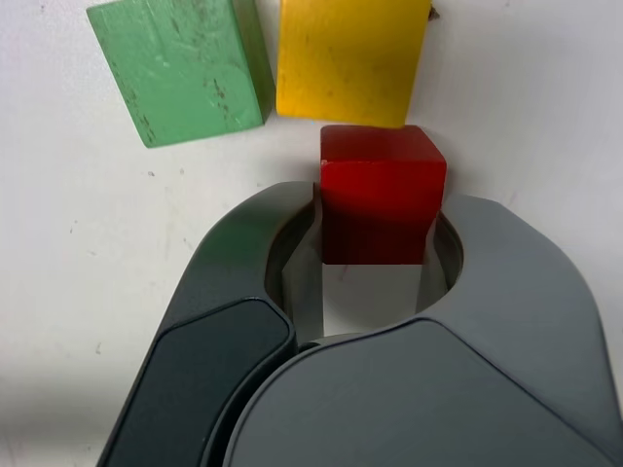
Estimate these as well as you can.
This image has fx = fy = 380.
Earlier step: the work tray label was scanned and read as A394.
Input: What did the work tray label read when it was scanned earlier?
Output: A394
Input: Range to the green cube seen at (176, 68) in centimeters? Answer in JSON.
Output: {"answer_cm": 11.0}
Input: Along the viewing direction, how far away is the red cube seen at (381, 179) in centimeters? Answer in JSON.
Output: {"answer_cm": 11.6}
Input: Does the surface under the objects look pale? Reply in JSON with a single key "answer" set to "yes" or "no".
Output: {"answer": "yes"}
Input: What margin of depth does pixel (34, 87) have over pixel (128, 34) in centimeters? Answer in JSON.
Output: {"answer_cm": 4.3}
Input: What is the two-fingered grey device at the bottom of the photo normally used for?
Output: Gripping and holding objects
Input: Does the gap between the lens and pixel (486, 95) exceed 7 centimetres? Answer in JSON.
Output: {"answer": true}
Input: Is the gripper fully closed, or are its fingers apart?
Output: Open, fingers apart
